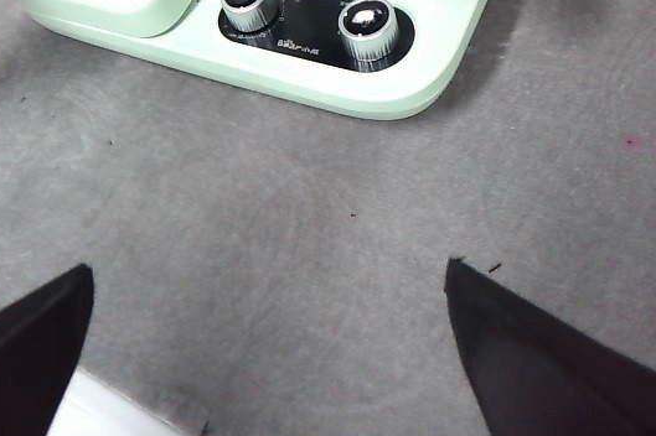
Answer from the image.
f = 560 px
[INFO] the knob located at [249, 0] sideways correction (millimeters): left 13
[INFO] vertical aim offset for the knob located at [249, 0], gripper frame (millimeters): up 30
[INFO] axial distance tip to the knob located at [249, 0] (millimeters): 262
